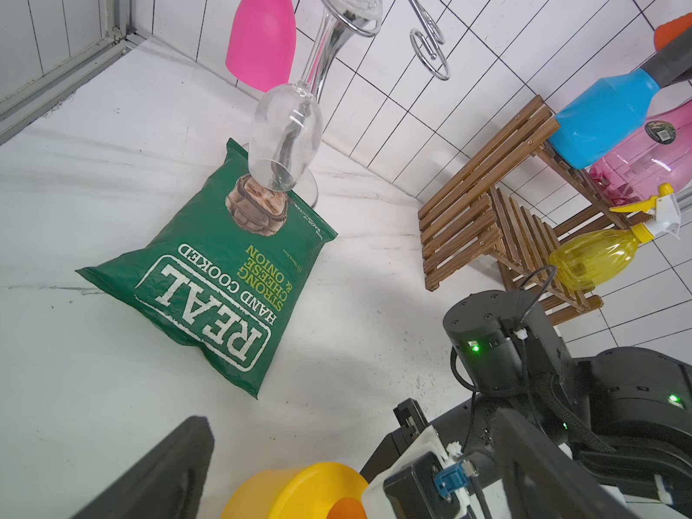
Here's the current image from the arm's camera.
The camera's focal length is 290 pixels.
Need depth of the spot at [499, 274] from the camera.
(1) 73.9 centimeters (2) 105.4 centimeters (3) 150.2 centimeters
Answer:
1
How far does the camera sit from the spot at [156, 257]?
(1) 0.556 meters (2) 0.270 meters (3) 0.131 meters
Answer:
2
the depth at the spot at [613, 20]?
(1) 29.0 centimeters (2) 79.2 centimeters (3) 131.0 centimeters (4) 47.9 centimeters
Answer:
4
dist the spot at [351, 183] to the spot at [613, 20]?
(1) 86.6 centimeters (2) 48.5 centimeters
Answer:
2
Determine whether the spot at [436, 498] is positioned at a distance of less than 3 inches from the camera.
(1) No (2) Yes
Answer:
1
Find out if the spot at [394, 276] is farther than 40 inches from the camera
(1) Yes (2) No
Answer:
2
